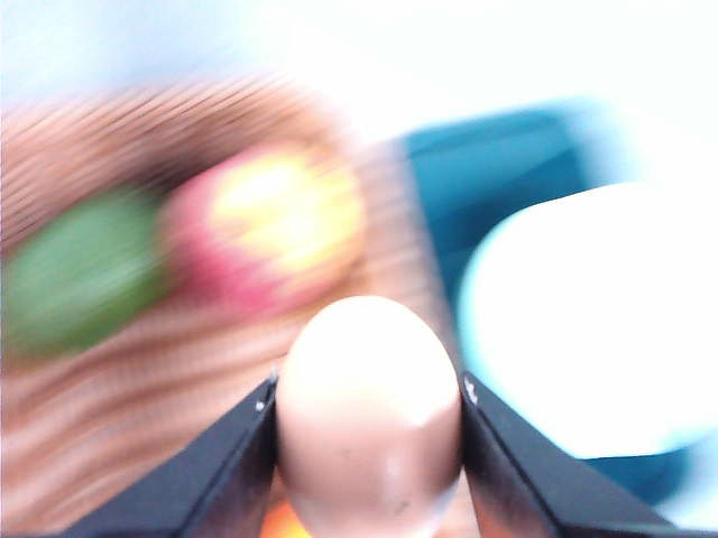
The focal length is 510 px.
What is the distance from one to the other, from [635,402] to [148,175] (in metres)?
0.289

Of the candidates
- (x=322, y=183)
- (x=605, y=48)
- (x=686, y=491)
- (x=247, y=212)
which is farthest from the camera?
(x=605, y=48)

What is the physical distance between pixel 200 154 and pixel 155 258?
0.058 meters

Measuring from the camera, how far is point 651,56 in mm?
410

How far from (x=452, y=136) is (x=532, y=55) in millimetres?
103

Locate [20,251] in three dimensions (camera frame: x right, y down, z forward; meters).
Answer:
(-0.139, -0.007, 0.202)

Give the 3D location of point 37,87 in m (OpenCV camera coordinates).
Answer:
(-0.183, -0.098, 0.278)

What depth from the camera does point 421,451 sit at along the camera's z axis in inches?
4.03

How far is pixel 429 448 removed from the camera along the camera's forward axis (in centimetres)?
10.3

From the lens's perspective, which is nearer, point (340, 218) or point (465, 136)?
point (340, 218)

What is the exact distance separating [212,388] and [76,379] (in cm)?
6.1

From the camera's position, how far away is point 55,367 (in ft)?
0.786

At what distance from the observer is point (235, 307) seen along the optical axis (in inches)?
8.64

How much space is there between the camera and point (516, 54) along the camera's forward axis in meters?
0.374

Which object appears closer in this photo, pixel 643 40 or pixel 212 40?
pixel 212 40

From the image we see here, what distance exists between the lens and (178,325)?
10.20 inches

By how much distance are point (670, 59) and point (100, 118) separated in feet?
1.380

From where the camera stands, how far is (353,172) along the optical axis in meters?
0.250

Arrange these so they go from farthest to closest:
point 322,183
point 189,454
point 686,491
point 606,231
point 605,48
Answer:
point 605,48, point 686,491, point 606,231, point 322,183, point 189,454

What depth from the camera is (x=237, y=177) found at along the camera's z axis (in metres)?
0.219

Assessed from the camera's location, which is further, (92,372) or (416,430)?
(92,372)

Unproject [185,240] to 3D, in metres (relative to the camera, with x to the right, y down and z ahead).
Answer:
(-0.076, -0.011, 0.207)

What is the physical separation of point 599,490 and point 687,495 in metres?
0.326
